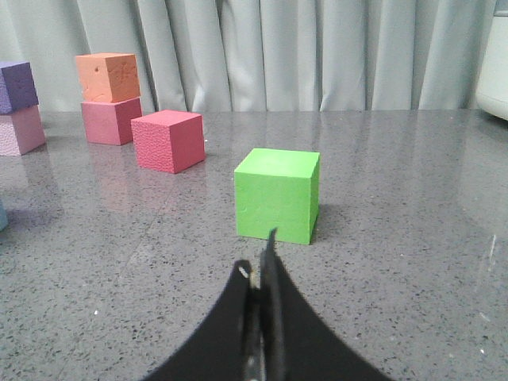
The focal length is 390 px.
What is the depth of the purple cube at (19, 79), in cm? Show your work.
True span ~ 6.0 cm
Opposite edges: (19, 62), (19, 109)
Span in pixels = 109 - 62 = 47 px
Distance = focal length * true span / span in pixels = 390 * 6.0 / 47 = 49.8 cm
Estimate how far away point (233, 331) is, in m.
0.076
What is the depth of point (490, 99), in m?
0.612
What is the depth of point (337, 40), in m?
0.704
